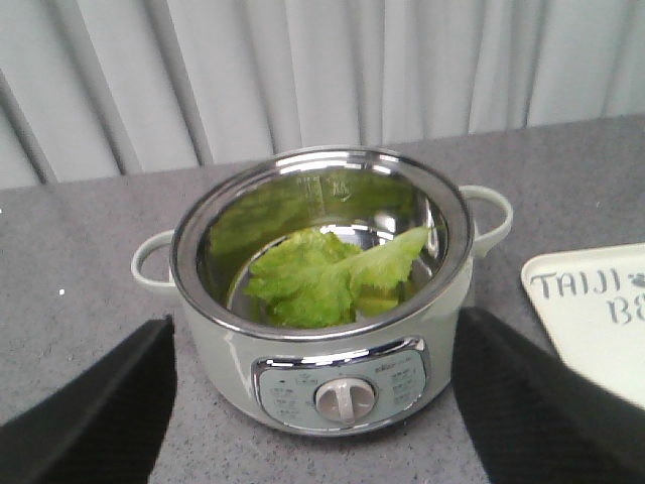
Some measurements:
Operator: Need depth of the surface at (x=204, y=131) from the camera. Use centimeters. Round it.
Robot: 74cm
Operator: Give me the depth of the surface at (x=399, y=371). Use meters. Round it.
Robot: 0.32m
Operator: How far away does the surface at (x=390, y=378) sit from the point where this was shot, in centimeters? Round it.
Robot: 32cm
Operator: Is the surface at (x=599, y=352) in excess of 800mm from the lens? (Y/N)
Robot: N
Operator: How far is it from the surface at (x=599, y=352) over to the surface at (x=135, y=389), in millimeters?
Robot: 432mm
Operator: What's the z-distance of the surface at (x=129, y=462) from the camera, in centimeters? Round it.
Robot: 9cm
